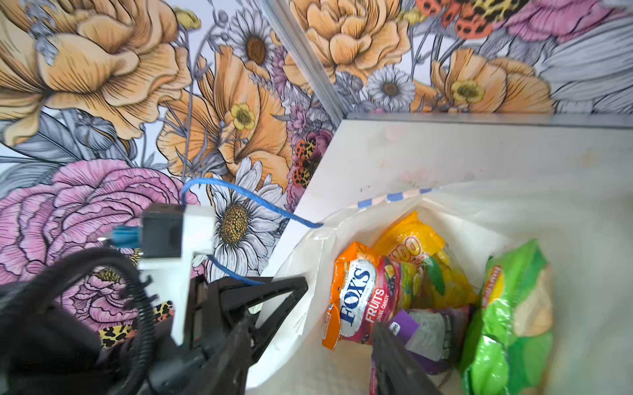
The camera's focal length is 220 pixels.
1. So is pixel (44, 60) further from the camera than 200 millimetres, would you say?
Yes
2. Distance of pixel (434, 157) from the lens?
485 millimetres
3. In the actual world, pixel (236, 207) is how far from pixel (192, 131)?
198 millimetres
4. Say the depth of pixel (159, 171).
447 millimetres
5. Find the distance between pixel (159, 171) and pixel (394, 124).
558 millimetres
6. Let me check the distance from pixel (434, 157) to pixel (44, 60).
677 millimetres
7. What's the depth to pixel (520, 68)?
377 millimetres
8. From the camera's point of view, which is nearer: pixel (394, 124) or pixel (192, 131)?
Pixel (192, 131)
